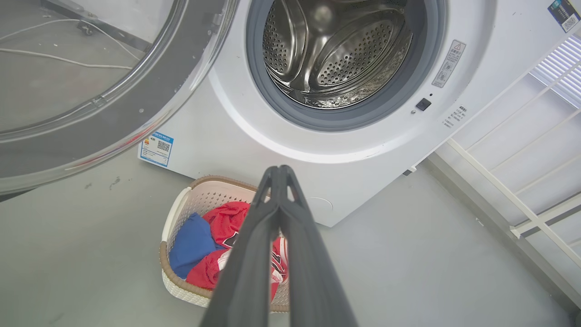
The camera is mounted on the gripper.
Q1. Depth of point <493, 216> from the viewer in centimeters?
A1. 152.3 centimetres.

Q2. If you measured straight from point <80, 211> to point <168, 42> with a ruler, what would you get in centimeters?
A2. 44.1 centimetres.

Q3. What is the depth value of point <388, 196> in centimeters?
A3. 109.8 centimetres.

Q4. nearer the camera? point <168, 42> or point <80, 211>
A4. Point <168, 42>.

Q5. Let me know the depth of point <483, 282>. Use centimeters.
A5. 98.0 centimetres.

